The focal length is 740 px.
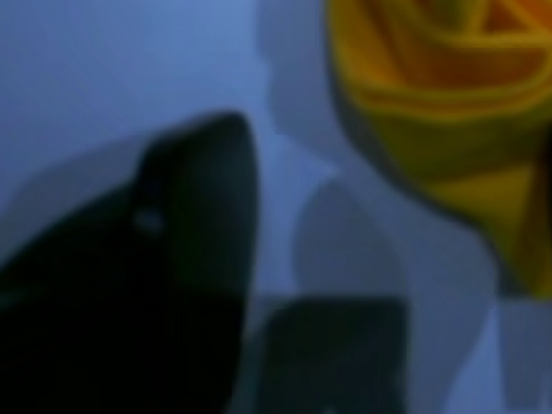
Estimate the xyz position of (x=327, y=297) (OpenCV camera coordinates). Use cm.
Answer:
(1.0, 1.7, 13.6)

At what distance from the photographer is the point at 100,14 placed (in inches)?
5.13

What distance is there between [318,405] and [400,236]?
0.114ft

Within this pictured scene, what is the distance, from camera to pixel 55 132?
13.2cm

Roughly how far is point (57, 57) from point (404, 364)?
8.1 cm

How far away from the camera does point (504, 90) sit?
0.110m

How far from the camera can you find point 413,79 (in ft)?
0.381

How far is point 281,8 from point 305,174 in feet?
0.096

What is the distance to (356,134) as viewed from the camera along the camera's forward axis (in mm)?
133

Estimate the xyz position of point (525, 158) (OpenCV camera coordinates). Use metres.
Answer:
(0.041, -0.008, 0.116)

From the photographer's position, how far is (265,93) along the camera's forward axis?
0.132 m

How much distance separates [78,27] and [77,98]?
12 millimetres

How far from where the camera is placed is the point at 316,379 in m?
0.138

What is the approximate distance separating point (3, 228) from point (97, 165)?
1.8 cm

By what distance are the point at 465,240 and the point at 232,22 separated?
57mm

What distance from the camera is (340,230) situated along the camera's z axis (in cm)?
13.5

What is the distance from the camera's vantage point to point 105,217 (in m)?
0.092

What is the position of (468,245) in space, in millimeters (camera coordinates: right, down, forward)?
(36, 7, 135)
